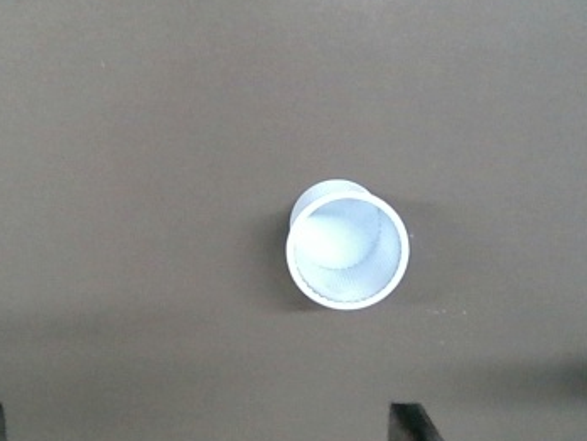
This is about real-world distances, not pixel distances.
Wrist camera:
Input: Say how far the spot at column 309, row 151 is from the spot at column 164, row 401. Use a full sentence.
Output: distance from the spot at column 309, row 151 to the spot at column 164, row 401 is roughly 26.9 cm
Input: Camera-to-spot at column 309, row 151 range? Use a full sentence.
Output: From the lens, the spot at column 309, row 151 is about 57.5 cm away.
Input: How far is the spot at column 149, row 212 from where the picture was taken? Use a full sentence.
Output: The distance between the lens and the spot at column 149, row 212 is 57.7 cm.
